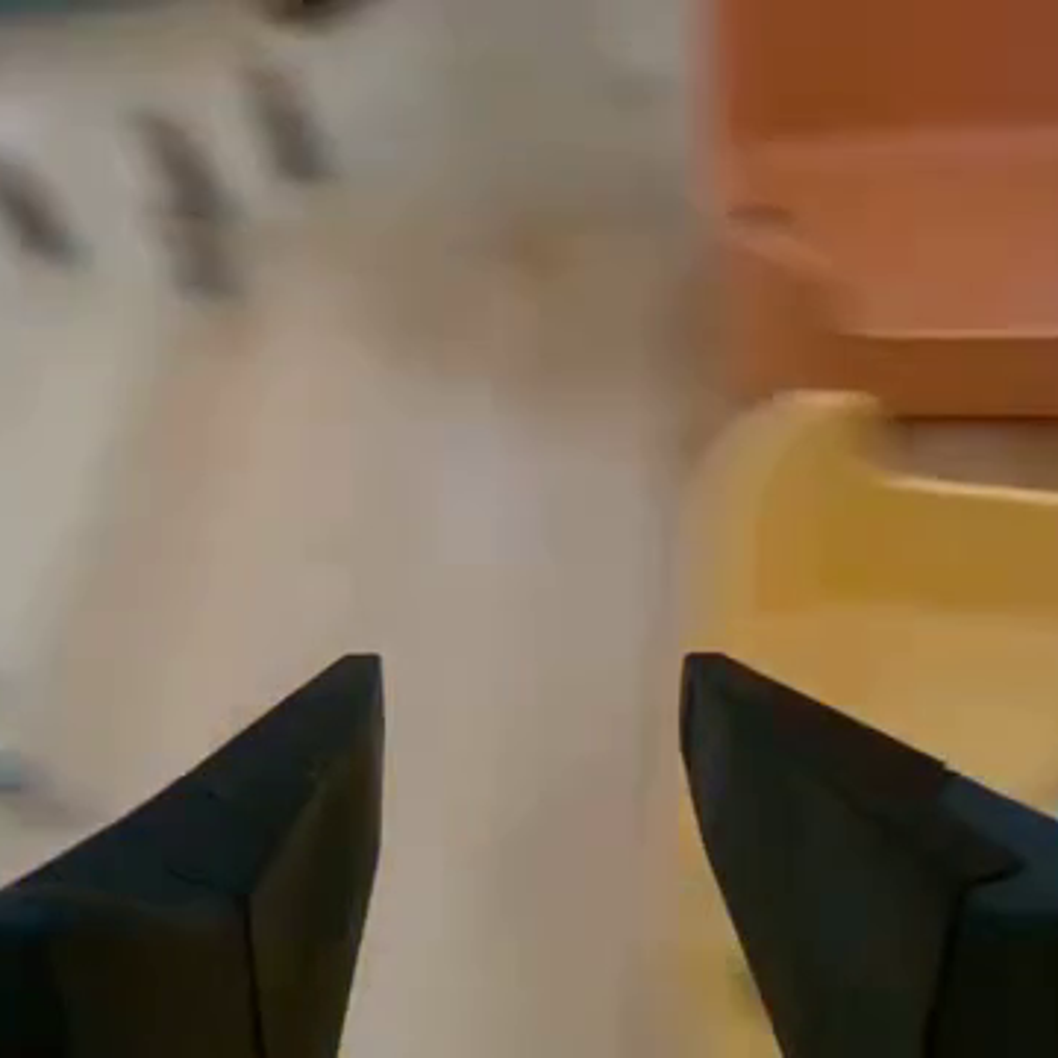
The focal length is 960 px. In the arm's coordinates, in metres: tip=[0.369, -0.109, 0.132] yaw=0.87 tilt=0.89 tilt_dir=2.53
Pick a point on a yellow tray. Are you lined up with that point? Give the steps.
Yellow tray: pixel (1033, 559)
Going straight down, the gripper lands at: (565, 915)
Offset right in the image: about 0.115 m
Offset up in the image: about 0.070 m
Image right, in the arm's axes = (cos(yaw), sin(yaw)) = (cos(0.87), sin(0.87)) = (0.645, 0.764)
Image up, in the arm's axes = (-sin(yaw), cos(yaw)) = (-0.764, 0.645)
Move = offset right * image right + offset up * image up = 0.115 * (0.645, 0.764) + 0.070 * (-0.764, 0.645) = (0.021, 0.133) m
New position = tip + move = (0.369, -0.109) + (0.021, 0.133) = (0.390, 0.024) m
Distance to move = sqrt(0.021^2 + 0.133^2) = 0.135 m
Lined up (within 0.02 m)? 0.135 >= 0.02, so no
